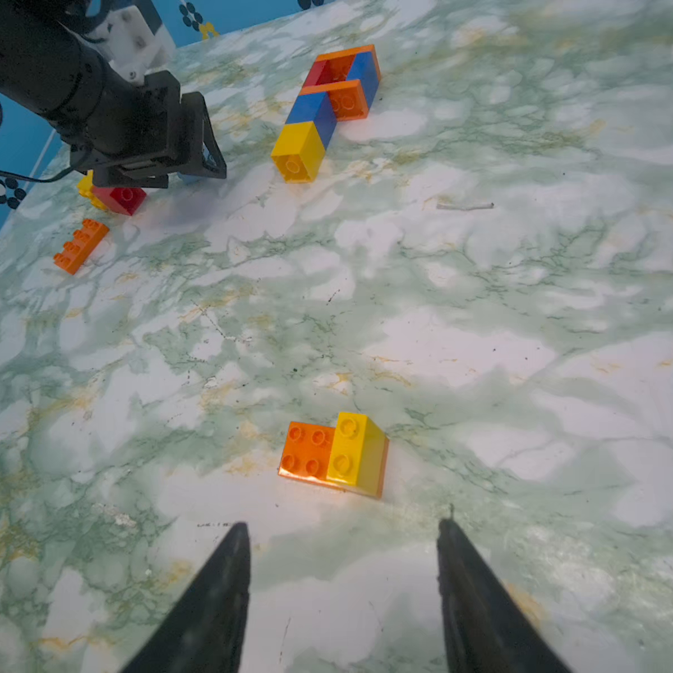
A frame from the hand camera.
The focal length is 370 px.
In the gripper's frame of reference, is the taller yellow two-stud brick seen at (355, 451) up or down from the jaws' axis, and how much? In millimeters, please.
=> It's 42 mm down.
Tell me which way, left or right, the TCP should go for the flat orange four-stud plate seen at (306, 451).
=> Confirmed: left.
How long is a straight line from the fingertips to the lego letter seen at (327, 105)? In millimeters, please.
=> Roughly 370 mm.
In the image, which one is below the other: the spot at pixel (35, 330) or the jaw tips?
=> The jaw tips appear below the spot at pixel (35, 330) in the image.
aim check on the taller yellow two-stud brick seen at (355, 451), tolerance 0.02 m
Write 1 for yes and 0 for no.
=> 0
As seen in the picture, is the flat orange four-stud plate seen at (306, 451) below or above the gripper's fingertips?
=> The flat orange four-stud plate seen at (306, 451) appears above the gripper's fingertips in the picture.
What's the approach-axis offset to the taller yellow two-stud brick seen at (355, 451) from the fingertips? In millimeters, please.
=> About 75 mm, forward only.
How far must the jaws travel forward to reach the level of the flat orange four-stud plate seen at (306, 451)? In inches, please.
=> About 3.9 in.
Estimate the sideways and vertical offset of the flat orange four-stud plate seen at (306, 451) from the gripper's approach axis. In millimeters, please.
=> Move 20 mm left and 65 mm down.
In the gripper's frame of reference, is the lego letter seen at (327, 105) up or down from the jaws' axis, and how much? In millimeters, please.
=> Shift 107 mm up.
